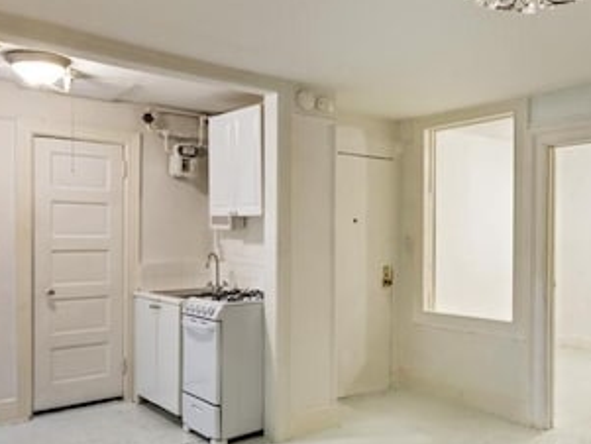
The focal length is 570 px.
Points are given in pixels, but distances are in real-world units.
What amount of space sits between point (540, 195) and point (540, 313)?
2.81 feet

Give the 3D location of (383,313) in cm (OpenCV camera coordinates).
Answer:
(82, 83, 509)

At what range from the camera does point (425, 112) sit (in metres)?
4.76

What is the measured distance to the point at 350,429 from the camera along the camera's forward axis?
13.3 feet

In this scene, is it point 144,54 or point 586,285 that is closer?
point 144,54

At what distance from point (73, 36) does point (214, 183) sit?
171 cm

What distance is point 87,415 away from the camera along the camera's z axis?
4.61 m

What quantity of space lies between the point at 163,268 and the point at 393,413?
231 cm

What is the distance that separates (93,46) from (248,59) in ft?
2.75

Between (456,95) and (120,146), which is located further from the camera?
(120,146)

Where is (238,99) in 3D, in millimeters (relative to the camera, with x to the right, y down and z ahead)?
(-436, -1010, 4819)

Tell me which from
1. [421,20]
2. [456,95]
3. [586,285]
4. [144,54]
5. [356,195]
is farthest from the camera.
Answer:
[586,285]

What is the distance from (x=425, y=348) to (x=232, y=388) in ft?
6.00

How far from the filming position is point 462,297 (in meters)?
5.35

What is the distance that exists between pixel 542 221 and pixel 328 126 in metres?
1.71

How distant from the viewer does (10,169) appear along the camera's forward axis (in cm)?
457

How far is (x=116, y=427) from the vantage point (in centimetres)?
432

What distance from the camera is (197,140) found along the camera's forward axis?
531cm

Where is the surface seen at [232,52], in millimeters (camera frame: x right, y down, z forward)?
(-341, -984, 3394)

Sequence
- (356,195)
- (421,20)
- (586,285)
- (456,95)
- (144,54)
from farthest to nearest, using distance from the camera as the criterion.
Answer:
(586,285), (356,195), (456,95), (144,54), (421,20)

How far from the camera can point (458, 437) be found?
3792 mm

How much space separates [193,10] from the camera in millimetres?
2770
